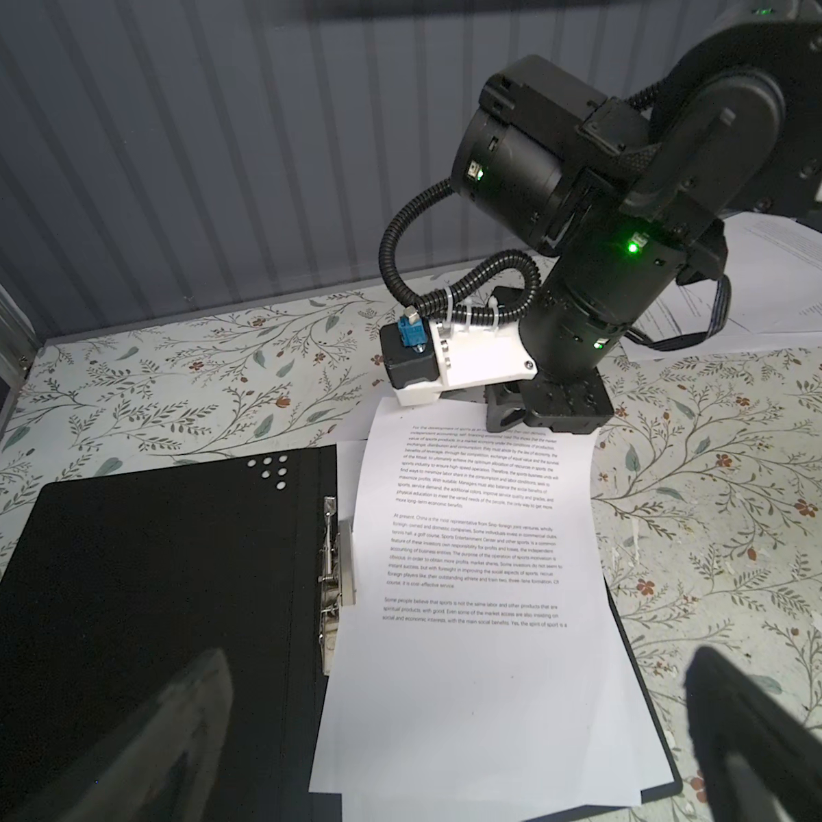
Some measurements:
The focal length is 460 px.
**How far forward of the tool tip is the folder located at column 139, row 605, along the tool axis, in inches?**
Approximately 8.1 inches.

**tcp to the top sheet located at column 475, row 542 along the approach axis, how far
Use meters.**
Roughly 0.249 meters.

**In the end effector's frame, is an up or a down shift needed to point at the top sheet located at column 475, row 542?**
Go down.

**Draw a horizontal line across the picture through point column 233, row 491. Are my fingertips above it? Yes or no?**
No.

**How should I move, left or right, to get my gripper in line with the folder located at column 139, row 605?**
Left, that's it.

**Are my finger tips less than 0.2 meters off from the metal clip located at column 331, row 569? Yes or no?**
no

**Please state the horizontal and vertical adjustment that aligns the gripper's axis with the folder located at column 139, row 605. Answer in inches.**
Move the gripper 9.8 inches to the left and 8.0 inches down.

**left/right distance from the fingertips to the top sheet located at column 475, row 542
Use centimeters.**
Looks like 2.0 centimeters to the right.

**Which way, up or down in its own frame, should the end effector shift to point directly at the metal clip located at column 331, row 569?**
Shift down.

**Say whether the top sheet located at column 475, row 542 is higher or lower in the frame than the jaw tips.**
In the frame, the top sheet located at column 475, row 542 appears higher than the jaw tips.

